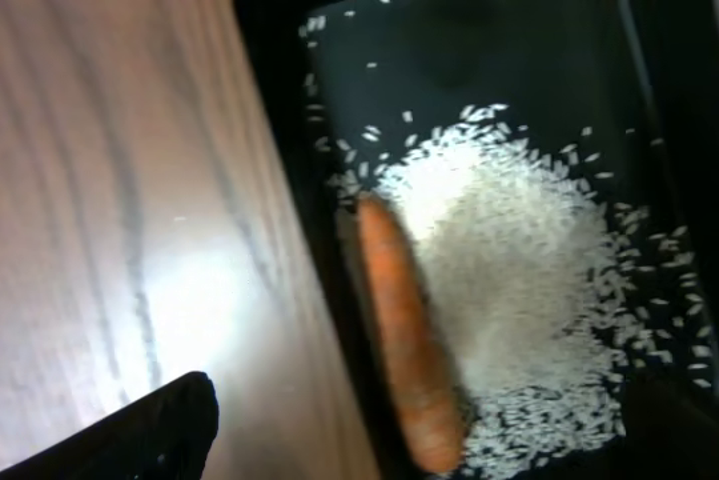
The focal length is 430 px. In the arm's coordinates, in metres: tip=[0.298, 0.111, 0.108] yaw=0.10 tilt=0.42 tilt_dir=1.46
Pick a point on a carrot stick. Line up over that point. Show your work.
Carrot stick: pixel (410, 360)
Where the gripper would land: (394, 308)
Gap right in the image ≈ 0.007 m
Gap up in the image ≈ -0.022 m
Image right, in the arm's axes = (cos(yaw), sin(yaw)) = (cos(0.10), sin(0.10)) = (0.995, 0.100)
Image up, in the arm's axes = (-sin(yaw), cos(yaw)) = (-0.100, 0.995)
Move = gap right × image right + gap up × image up = 0.007 × (0.995, 0.100) + (-0.022) × (-0.100, 0.995) = (0.009, -0.021) m
New position = tip + move = (0.298, 0.111) + (0.009, -0.021) = (0.307, 0.090) m
Distance to move = √(0.009² + (-0.021)²) = 0.023 m
Already lined up (within 0.02 m)? 0.023 ≥ 0.02, so no
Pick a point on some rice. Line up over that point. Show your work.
Rice: pixel (519, 294)
Where the gripper would land: (394, 308)
Gap right in the image ≈ 0.062 m
Gap up in the image ≈ 0.004 m
Image right, in the arm's axes = (cos(yaw), sin(yaw)) = (cos(0.10), sin(0.10)) = (0.995, 0.100)
Image up, in the arm's axes = (-sin(yaw), cos(yaw)) = (-0.100, 0.995)
Move = gap right × image right + gap up × image up = 0.062 × (0.995, 0.100) + 0.004 × (-0.100, 0.995) = (0.061, 0.010) m
New position = tip + move = (0.298, 0.111) + (0.061, 0.010) = (0.359, 0.121) m
Distance to move = √(0.061² + 0.010²) = 0.062 m
Already lined up (within 0.02 m)? 0.062 ≥ 0.02, so no
